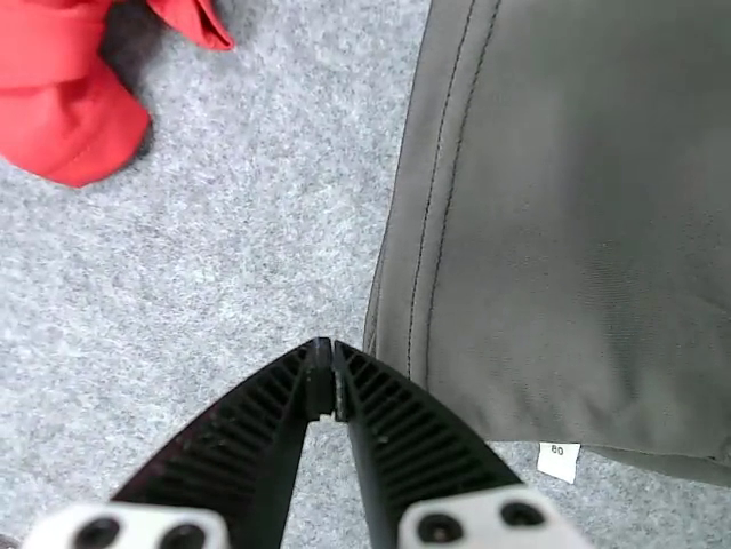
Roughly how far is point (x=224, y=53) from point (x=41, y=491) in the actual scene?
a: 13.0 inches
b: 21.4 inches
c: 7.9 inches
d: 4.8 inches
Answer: c
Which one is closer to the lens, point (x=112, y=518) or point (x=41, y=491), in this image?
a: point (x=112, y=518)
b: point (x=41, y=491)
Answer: a
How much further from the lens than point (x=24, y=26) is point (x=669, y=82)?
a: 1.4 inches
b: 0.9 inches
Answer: a
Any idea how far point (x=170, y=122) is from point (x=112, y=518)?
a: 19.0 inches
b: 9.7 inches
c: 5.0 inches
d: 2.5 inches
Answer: c
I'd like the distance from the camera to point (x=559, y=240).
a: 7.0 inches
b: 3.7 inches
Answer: a
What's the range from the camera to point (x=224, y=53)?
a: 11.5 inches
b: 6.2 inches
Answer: b
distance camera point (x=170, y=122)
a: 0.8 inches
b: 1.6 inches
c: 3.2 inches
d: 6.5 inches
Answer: d
